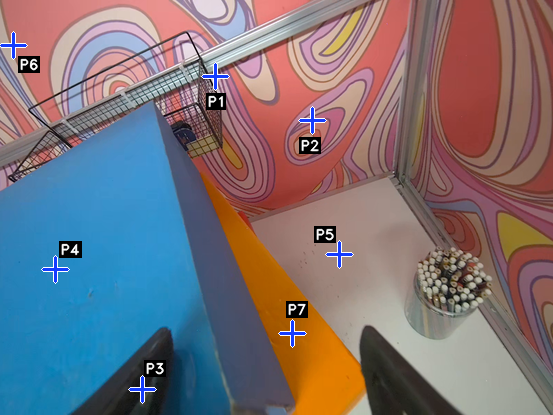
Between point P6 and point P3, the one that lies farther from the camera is point P6.
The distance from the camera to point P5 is 24 inches.
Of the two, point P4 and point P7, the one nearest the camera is point P4.
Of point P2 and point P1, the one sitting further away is point P2.
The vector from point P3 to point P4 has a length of 5 inches.
